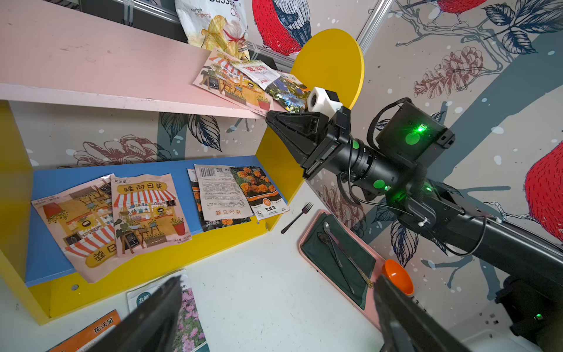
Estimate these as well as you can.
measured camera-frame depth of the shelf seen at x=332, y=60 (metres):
0.429
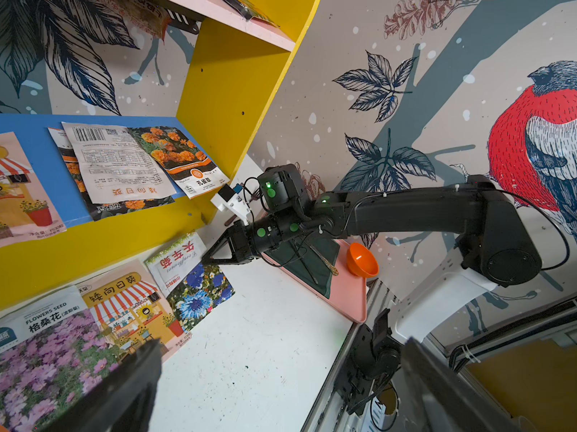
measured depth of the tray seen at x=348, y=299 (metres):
0.686
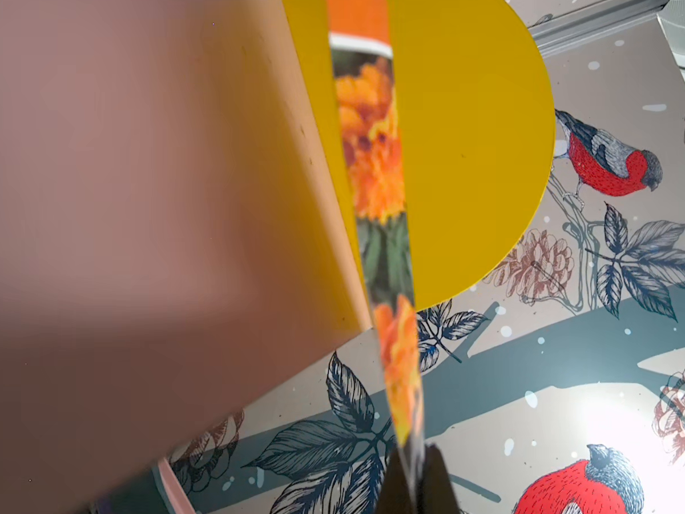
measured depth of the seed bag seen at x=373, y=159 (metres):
0.058
